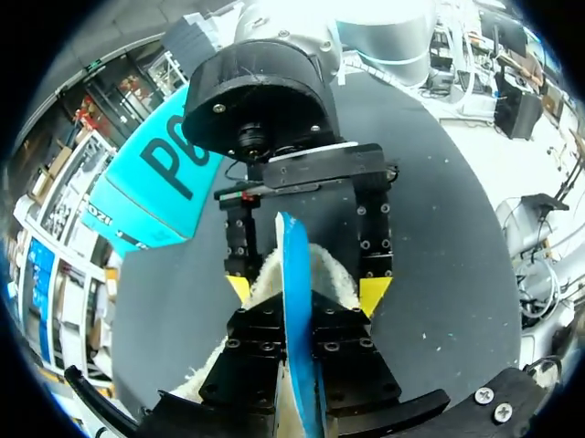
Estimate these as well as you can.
Is the blue insole @ column 292, row 265 at less than 4.1 centimetres from the camera? (Y/N)
N.

how about the spot at pixel column 295, row 208, is it farther than 8 centimetres from the camera
(Y/N)
Y.

How much distance separates the camera from the spot at pixel column 299, row 278? Tell me briefly.
Looks like 9.2 centimetres.

Which of these two is further from the camera: the spot at pixel column 173, row 145, the spot at pixel column 447, row 259? Answer in a sentence.
The spot at pixel column 173, row 145 is the more distant one.

Farther one, the spot at pixel column 302, row 179 or the spot at pixel column 195, row 201? Answer in a sentence.
The farther one is the spot at pixel column 195, row 201.

What is the distance between the blue insole @ column 292, row 265 and the spot at pixel column 447, row 259, measured point to point? Answer in a sentence.
It's about 13.2 centimetres.

